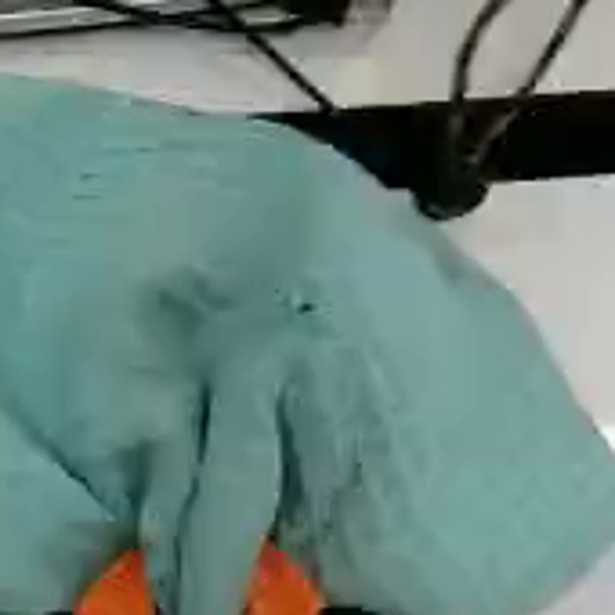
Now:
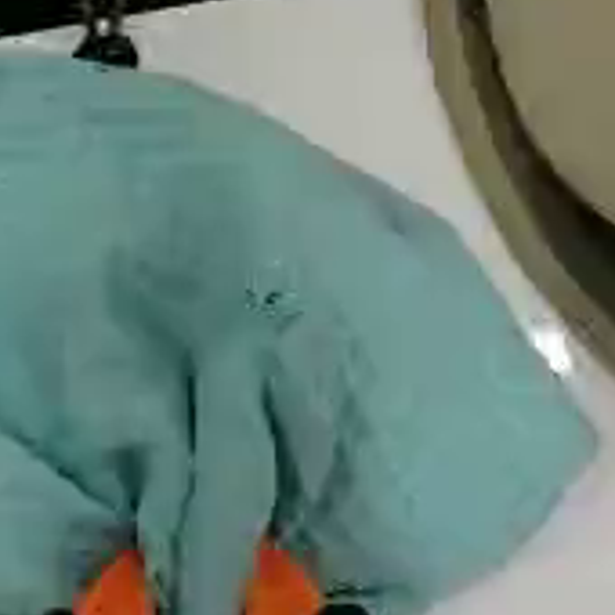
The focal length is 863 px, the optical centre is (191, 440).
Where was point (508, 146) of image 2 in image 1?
out of view
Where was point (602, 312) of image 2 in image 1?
out of view
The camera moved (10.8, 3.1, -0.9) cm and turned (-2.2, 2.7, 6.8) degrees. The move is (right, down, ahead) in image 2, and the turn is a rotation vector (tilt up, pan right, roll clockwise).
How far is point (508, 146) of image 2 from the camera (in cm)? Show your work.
Match in image 1: out of view, so can't triangulate
Depth by eye ≈ 24.5 cm
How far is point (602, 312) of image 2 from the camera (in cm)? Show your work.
Match in image 1: out of view, so can't triangulate
Depth by eye ≈ 23.0 cm
